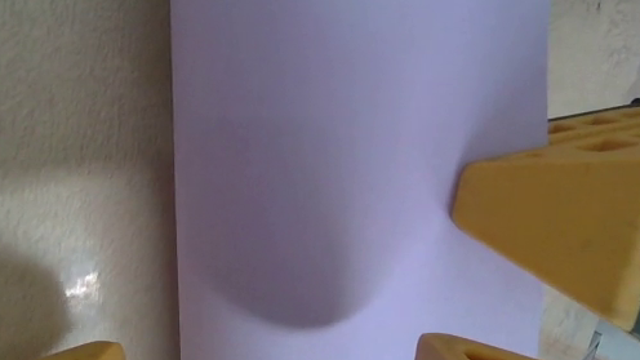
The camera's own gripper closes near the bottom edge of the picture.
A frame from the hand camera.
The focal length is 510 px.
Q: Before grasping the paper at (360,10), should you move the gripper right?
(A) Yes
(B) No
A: A
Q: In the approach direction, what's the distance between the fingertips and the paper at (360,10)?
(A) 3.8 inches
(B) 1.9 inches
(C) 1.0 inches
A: C
